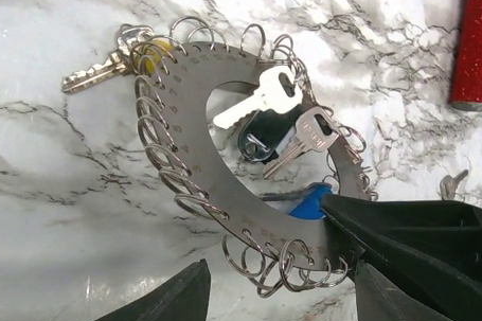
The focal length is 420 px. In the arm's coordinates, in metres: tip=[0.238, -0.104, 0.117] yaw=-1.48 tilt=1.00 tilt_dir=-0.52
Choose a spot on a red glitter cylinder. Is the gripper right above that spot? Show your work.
Red glitter cylinder: pixel (481, 36)
Where the gripper would land: (162, 239)
Offset right in the picture: about 0.289 m
Offset up in the picture: about 0.157 m
Picture right, in the arm's axes = (cos(yaw), sin(yaw)) = (cos(-1.48), sin(-1.48)) = (0.091, -0.996)
Picture up, in the arm's axes = (-sin(yaw), cos(yaw)) = (0.996, 0.091)
Move = offset right * picture right + offset up * picture up = 0.289 * (0.091, -0.996) + 0.157 * (0.996, 0.091) = (0.183, -0.274) m
New position = tip + move = (0.238, -0.104) + (0.183, -0.274) = (0.421, -0.378) m
Length of the move = sqrt(0.183^2 + (-0.274)^2) = 0.329 m
Lined up (within 0.02 m)? 0.329 >= 0.02, so no
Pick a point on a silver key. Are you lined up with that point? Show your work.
Silver key: pixel (119, 63)
Where the gripper would land: (162, 239)
Offset right in the picture: about -0.020 m
Offset up in the picture: about 0.089 m
Picture right, in the arm's axes = (cos(yaw), sin(yaw)) = (cos(-1.48), sin(-1.48)) = (0.091, -0.996)
Picture up, in the arm's axes = (-sin(yaw), cos(yaw)) = (0.996, 0.091)
Move = offset right * picture right + offset up * picture up = -0.020 * (0.091, -0.996) + 0.089 * (0.996, 0.091) = (0.087, 0.028) m
New position = tip + move = (0.238, -0.104) + (0.087, 0.028) = (0.325, -0.076) m
Length of the move = sqrt(0.087^2 + 0.028^2) = 0.091 m
Lined up (within 0.02 m)? 0.091 >= 0.02, so no
